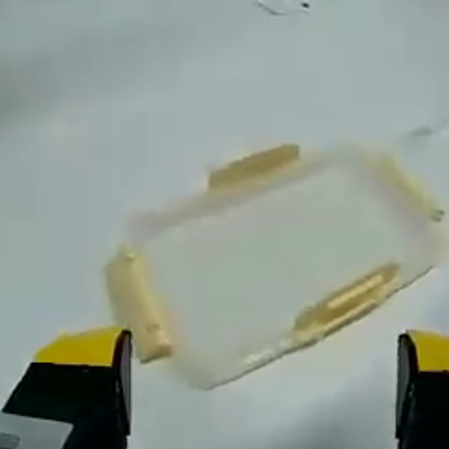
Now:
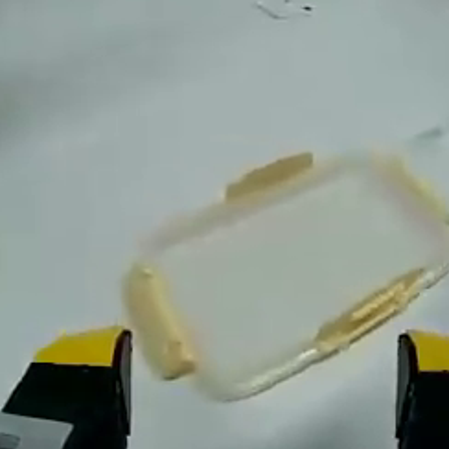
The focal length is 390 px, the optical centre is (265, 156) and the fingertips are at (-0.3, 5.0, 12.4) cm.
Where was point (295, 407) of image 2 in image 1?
[274, 396]
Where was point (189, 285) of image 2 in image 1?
[171, 271]
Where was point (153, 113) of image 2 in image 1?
[147, 104]
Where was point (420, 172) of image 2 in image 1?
[410, 169]
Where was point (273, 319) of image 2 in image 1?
[252, 307]
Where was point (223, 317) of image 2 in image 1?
[203, 303]
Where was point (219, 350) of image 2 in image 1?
[199, 336]
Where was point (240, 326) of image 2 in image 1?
[219, 313]
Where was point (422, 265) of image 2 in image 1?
[402, 259]
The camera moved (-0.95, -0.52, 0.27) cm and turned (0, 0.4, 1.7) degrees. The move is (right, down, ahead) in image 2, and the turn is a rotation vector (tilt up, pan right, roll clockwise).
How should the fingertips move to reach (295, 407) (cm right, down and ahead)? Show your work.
Same point in image 1: (274, 396)
Lens distortion: too large to triangulate
Depth: about 15.6 cm
Right of the camera: about 1.4 cm
Down from the camera: about 11.8 cm
From the fingertips = (right, down, depth) - fingertips = (1.4, 11.8, 15.6) - (-0.3, 5.0, 12.4) = (1.7, 6.8, 3.2) cm
Would closing now pinch that exact spot? no
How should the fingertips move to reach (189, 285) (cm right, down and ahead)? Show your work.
Same point in image 1: (171, 271)
Lens distortion: small
With the camera's turn undone = (171, 271) rotated by (0, -0.4, -1.7) degrees = (172, 274)
Parallax in x = 172 - 189 = -17 px
Pixels from centre = 172 - 265 = -93 px
Depth = (focal length * move right - pixels from centre * move ahead) / parallax = (390 * (-0.95) - (-93) * 0.27) / (-17) = (-370.5 - (-25.11)) / (-17) = -345.39 / (-17) = 20.3 cm
Right of the camera: about -4.2 cm
Down from the camera: about 7.1 cm
From the fingertips = (right, down, depth) - fingertips = (-4.2, 7.1, 20.3) - (-0.3, 5.0, 12.4) = (-3.9, 2.1, 7.9) cm
Would closing now pinch that exact spot? no
